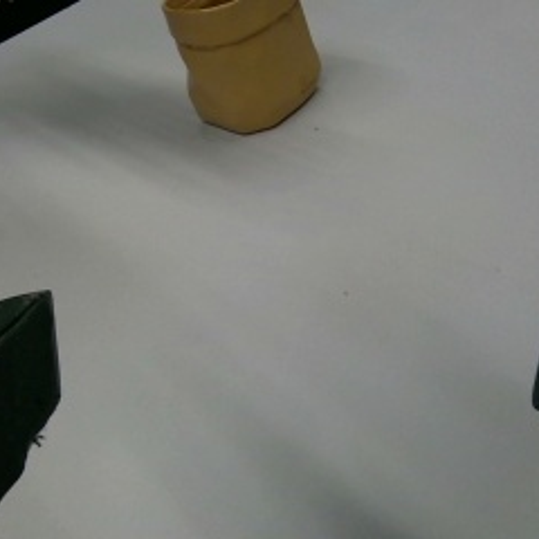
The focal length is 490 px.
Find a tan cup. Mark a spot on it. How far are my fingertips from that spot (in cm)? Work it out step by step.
Where the fingertips would meet: pixel (284, 297), depth ≈ 11.2 cm
Tan cup: pixel (243, 59), depth ≈ 26.6 cm
Ahead = object depth - fingertip depth = 26.6 - 11.2 = 15.4 cm
Right of the fingertips ≈ -1.0 cm
Down from the fingertips ≈ -12.1 cm
Distance = √(ahead² + right² + down²) = √(15.4² + (-1.0)² + (-12.1)²) = 19.6 cm
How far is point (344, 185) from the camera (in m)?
0.251
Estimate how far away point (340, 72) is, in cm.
32.8
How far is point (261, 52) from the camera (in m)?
0.267
